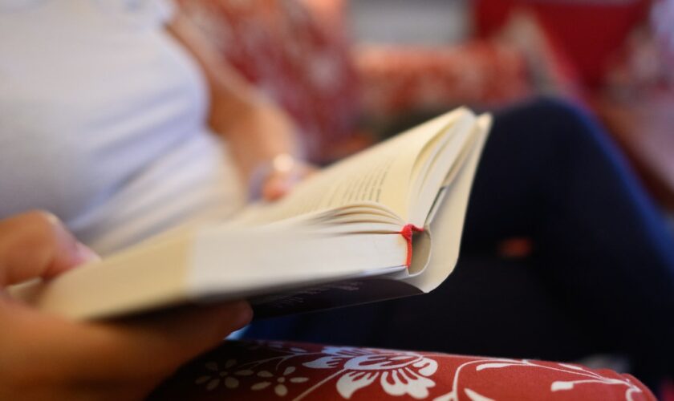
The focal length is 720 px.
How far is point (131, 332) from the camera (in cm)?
29.3
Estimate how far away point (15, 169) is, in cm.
45.8
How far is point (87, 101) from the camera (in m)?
0.51
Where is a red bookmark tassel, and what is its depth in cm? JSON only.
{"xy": [408, 239], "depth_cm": 34.5}
